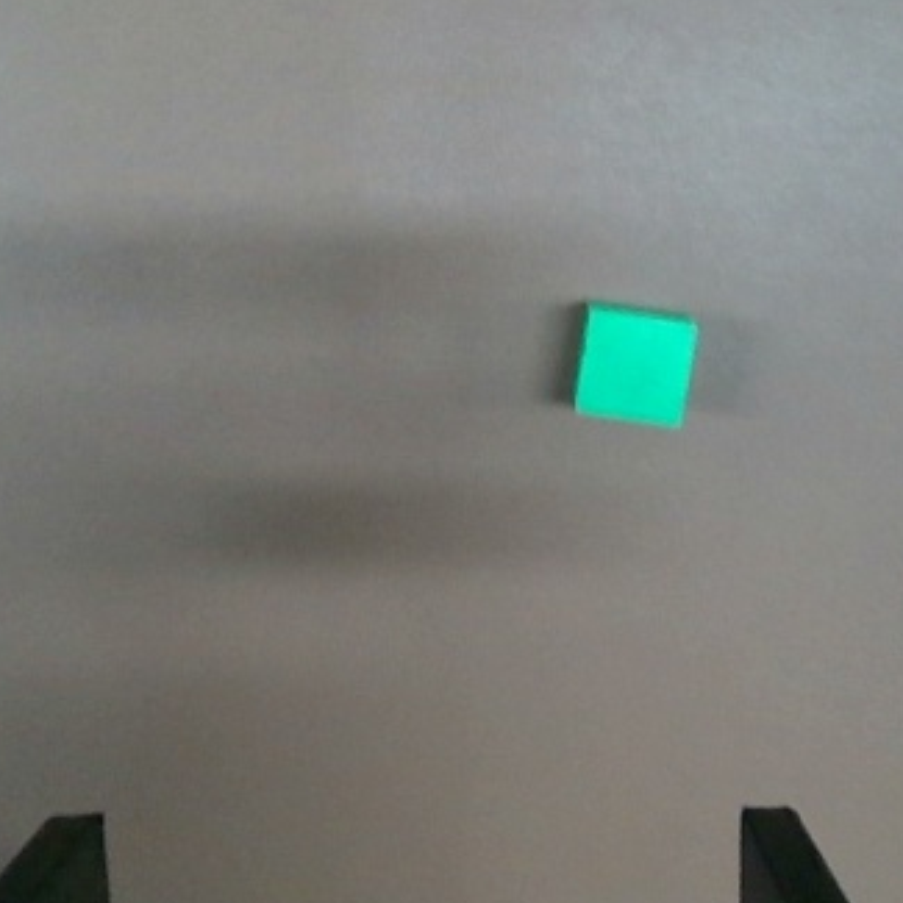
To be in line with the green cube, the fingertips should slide 6 centimeters right.
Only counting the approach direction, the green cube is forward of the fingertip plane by 20 centimeters.
